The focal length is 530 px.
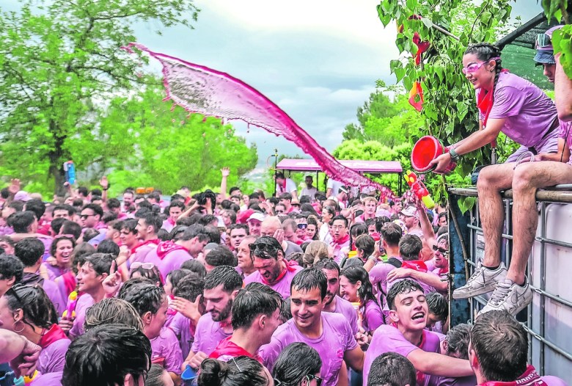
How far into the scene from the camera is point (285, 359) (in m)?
3.22

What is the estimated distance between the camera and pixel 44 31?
64.0 ft

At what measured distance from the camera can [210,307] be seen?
4.25m

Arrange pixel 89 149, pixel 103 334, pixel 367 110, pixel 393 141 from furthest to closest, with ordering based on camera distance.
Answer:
pixel 367 110 → pixel 393 141 → pixel 89 149 → pixel 103 334

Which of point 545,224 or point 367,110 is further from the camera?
point 367,110

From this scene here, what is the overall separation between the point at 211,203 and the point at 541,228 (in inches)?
307

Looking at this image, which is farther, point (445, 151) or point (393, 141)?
point (393, 141)

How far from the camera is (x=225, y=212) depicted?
9883 millimetres

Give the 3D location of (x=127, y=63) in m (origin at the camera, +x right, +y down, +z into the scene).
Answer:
(-6.21, -5.09, 20.89)

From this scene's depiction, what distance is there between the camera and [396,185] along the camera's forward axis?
88.1 feet

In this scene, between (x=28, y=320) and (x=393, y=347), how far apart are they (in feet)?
8.57

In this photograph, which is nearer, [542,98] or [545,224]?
[545,224]

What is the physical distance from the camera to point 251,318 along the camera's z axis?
347 cm

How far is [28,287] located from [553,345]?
11.8ft

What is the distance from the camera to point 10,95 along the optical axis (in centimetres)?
1917

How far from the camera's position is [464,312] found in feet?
15.3

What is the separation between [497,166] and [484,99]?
690mm

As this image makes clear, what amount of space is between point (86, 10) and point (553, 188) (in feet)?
67.2

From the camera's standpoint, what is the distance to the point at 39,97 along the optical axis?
19562mm

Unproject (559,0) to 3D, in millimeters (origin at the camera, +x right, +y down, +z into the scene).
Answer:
(1563, -1099, 3033)

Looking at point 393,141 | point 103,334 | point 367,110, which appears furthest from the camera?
point 367,110

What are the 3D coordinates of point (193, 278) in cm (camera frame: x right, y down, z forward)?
(-84, 77, 479)

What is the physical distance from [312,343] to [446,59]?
9.43 ft
